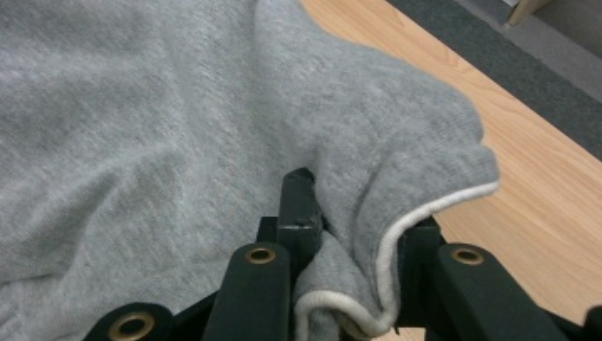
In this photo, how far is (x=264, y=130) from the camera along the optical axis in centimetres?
14.0

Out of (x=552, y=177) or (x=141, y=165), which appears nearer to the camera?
(x=141, y=165)

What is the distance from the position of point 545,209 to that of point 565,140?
3.61 inches

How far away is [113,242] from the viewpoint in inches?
5.17

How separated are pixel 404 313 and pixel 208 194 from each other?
0.285ft

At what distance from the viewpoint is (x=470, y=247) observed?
0.07 m

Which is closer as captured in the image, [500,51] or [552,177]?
[552,177]

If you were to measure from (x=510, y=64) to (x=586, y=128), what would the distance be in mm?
323

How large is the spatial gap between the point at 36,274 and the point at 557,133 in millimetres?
442

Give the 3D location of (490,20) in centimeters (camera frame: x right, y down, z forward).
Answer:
(73.2, -57.6, 138.7)

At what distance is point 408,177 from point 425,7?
155.5 centimetres

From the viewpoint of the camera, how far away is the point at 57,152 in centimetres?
15.0

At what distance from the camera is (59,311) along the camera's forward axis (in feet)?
0.41

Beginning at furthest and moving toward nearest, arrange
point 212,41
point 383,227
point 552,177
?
point 552,177
point 212,41
point 383,227

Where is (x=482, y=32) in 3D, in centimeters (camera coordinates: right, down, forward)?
(68.2, -51.7, 135.2)

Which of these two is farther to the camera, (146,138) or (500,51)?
(500,51)

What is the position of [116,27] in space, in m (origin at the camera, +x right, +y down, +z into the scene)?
(-0.083, -0.064, 0.165)

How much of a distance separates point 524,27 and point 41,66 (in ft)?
5.38

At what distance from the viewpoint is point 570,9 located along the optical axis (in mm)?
1444

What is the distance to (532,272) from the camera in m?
0.30

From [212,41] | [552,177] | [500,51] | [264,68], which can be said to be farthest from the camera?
[500,51]

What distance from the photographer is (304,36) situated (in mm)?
129

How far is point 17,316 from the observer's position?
137 millimetres
